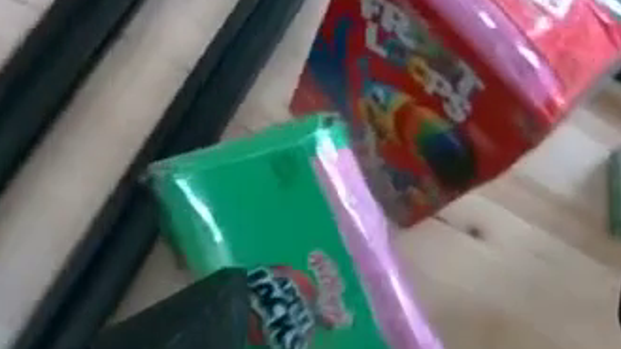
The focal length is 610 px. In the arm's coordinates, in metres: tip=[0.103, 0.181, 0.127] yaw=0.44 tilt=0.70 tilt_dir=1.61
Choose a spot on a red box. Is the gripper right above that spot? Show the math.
Red box: pixel (450, 44)
Where the gripper would land: (405, 309)
Offset right in the picture: about 0.016 m
Offset up in the picture: about 0.070 m
Picture right, in the arm's axes = (cos(yaw), sin(yaw)) = (cos(0.44), sin(0.44)) = (0.905, 0.426)
Picture up, in the arm's axes = (-sin(yaw), cos(yaw)) = (-0.426, 0.905)
Move = offset right * picture right + offset up * picture up = 0.016 * (0.905, 0.426) + 0.070 * (-0.426, 0.905) = (-0.015, 0.070) m
Goal = tip + move = (0.103, 0.181) + (-0.015, 0.070) = (0.088, 0.251) m
Distance to move = sqrt((-0.015)^2 + 0.070^2) = 0.072 m
Lined up (within 0.02 m)? 0.072 >= 0.02, so no
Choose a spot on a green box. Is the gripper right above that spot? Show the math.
Green box: pixel (318, 300)
Where the gripper would land: (405, 309)
Offset right in the picture: about -0.018 m
Offset up in the picture: about 0.001 m
Picture right, in the arm's axes = (cos(yaw), sin(yaw)) = (cos(0.44), sin(0.44)) = (0.905, 0.426)
Picture up, in the arm's axes = (-sin(yaw), cos(yaw)) = (-0.426, 0.905)
Move = offset right * picture right + offset up * picture up = -0.018 * (0.905, 0.426) + 0.001 * (-0.426, 0.905) = (-0.017, -0.007) m
Goal = tip + move = (0.103, 0.181) + (-0.017, -0.007) = (0.086, 0.174) m
Distance to move = sqrt((-0.017)^2 + (-0.007)^2) = 0.018 m
Lined up (within 0.02 m)? 0.018 < 0.02, so yes
